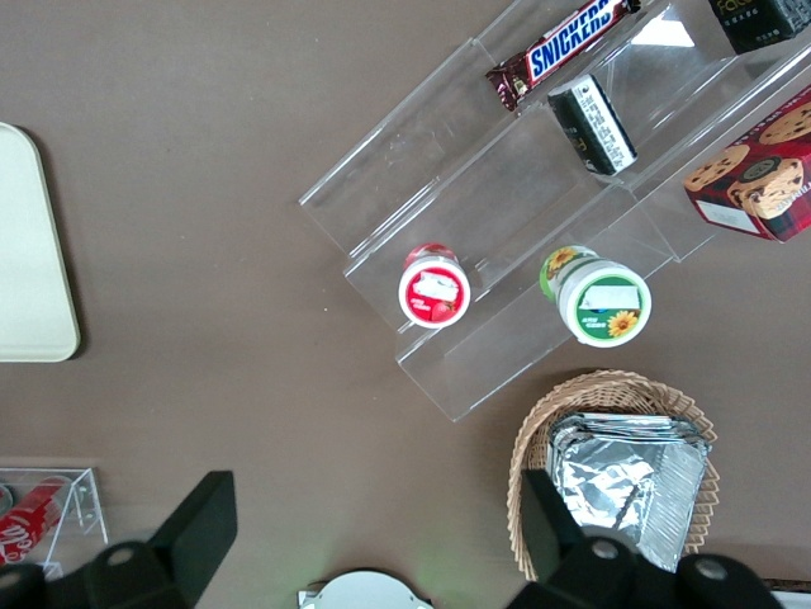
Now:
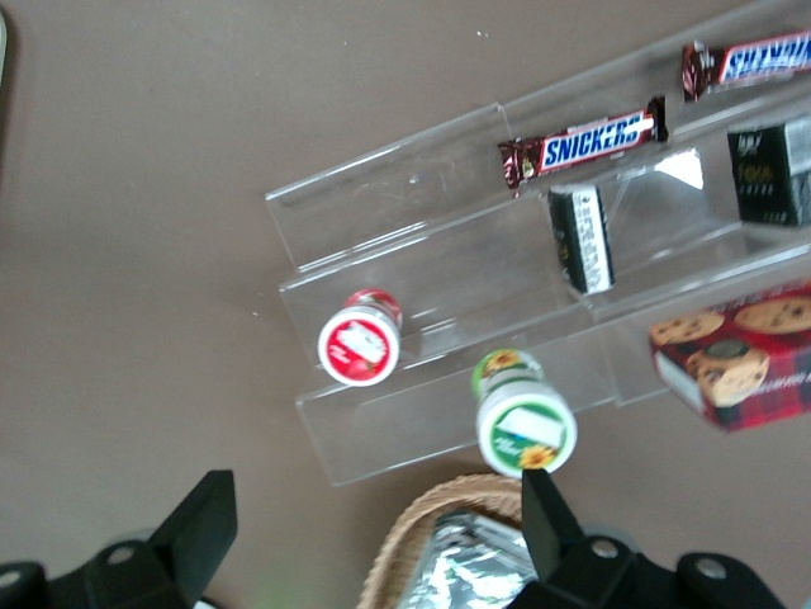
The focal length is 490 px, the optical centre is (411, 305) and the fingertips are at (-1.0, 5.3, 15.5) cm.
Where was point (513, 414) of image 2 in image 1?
[590, 293]
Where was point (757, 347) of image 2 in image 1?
[787, 156]
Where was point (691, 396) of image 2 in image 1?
[741, 223]
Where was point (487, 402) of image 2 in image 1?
[562, 294]
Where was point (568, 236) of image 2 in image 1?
[580, 129]
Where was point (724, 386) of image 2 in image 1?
[768, 199]
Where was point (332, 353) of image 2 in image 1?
[414, 306]
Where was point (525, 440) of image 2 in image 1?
[607, 312]
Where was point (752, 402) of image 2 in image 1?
[799, 205]
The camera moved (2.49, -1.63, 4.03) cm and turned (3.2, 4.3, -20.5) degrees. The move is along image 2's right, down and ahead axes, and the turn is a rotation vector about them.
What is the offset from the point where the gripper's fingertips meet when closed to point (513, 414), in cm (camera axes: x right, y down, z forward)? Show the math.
Same point in image 1: (590, 293)
Lens distortion: small
With the camera's turn undone = (590, 293) rotated by (-3.2, -4.3, 20.5) degrees = (539, 376)
Parallax in y = 376 - 414 = -38 px
Pixels from centre = 376 - 305 = 71 px
Depth = (focal length · move down - pixels from centre · move ahead) / parallax = (490 · (-1.63) - 71 · 4.03) / (-38) = (-798.7 - 286.13) / (-38) = -1084.83 / (-38) = 28.5 cm
Right of the camera = (x - centre x) · depth / focal length = (513 - 411) · 28.5 / 490 = 5.9 cm
Down from the camera = (y - centre y) · depth / focal length = (414 - 305) · 28.5 / 490 = 6.3 cm
Offset = (right, down, depth) - fingertips = (5.9, 6.3, 28.5) - (-1.0, 5.3, 15.5) = (6.9, 1.0, 13.0) cm
Is that point where the fingertips would close? no
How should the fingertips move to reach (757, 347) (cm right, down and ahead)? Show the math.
Same point in image 1: (787, 156)
Lens distortion: small
With the camera's turn undone = (787, 156) rotated by (-3.2, -4.3, 20.5) degrees = (751, 317)
Parallax in y = 317 - 347 = -30 px
Pixels from centre = 317 - 305 = 12 px
Depth = (focal length · move down - pixels from centre · move ahead) / parallax = (490 · (-1.63) - 12 · 4.03) / (-30) = (-798.7 - 48.36) / (-30) = -847.06 / (-30) = 28.2 cm
Right of the camera ≈ 20.2 cm
Down from the camera ≈ 2.4 cm
Offset = (right, down, depth) - fingertips = (20.2, 2.4, 28.2) - (-1.0, 5.3, 15.5) = (21.2, -2.9, 12.7) cm
Is that point where the fingertips would close? no
